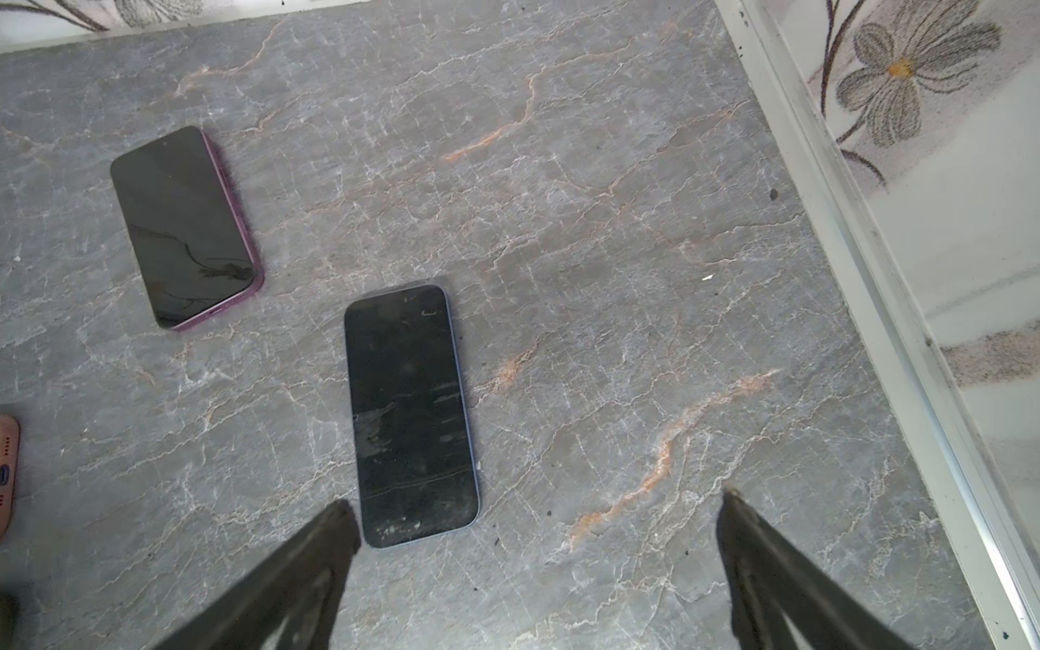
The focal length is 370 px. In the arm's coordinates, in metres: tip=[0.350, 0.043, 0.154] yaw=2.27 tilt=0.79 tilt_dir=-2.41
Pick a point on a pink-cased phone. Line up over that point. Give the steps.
Pink-cased phone: at (251, 290)
Going straight down, the gripper lands at: (536, 476)
Offset right in the picture ≈ -0.199 m
Offset up in the picture ≈ 0.114 m
Picture right, in the arm's axes = (cos(yaw), sin(yaw)) = (cos(2.27), sin(2.27)) = (-0.644, 0.765)
Picture up, in the arm's axes = (-sin(yaw), cos(yaw)) = (-0.765, -0.644)
Move = offset right × picture right + offset up × picture up = -0.199 × (-0.644, 0.765) + 0.114 × (-0.765, -0.644) = (0.041, -0.226) m
Target = tip + move = (0.350, 0.043) + (0.041, -0.226) = (0.391, -0.183) m
Length of the move = √(0.041² + (-0.226)²) = 0.230 m
Lined up before the move (within 0.02 m)? 0.230 ≥ 0.02, so no
